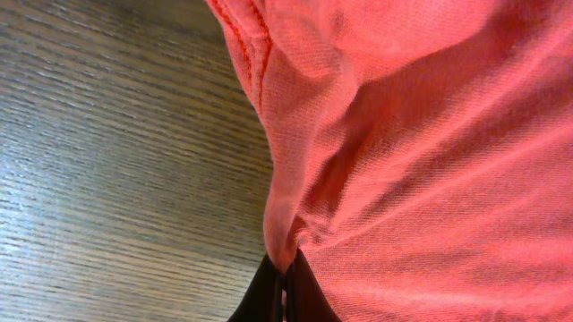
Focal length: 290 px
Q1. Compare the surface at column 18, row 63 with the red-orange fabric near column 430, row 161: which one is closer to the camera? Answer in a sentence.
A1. The surface at column 18, row 63 is closer.

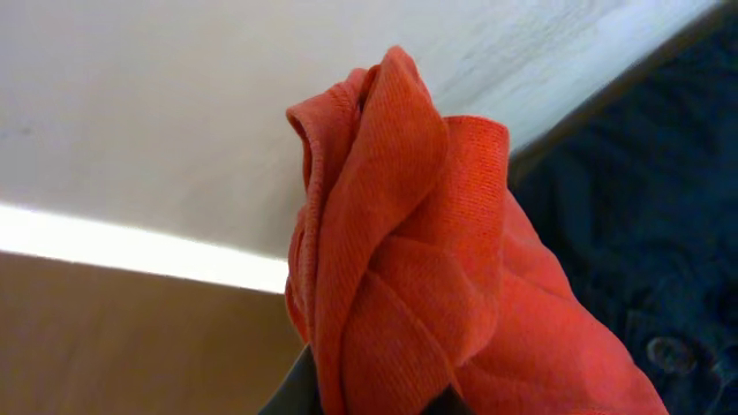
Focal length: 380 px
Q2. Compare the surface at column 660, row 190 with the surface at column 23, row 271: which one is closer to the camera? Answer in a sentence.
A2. The surface at column 660, row 190 is closer.

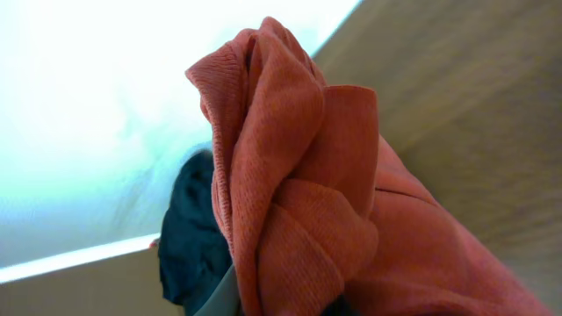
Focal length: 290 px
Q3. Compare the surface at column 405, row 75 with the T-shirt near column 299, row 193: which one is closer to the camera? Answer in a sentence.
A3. The T-shirt near column 299, row 193 is closer.

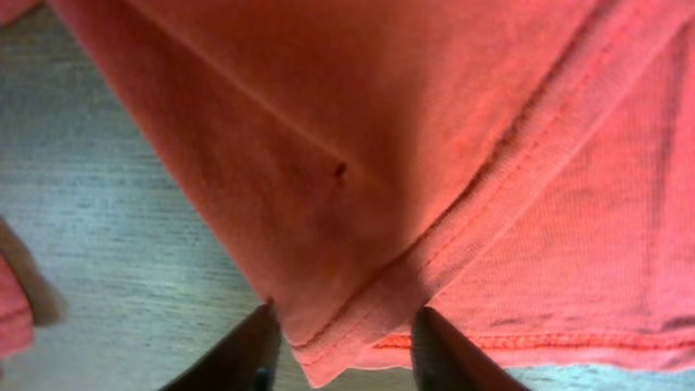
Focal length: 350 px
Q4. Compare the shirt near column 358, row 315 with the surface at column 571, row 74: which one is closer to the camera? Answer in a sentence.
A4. The surface at column 571, row 74 is closer.

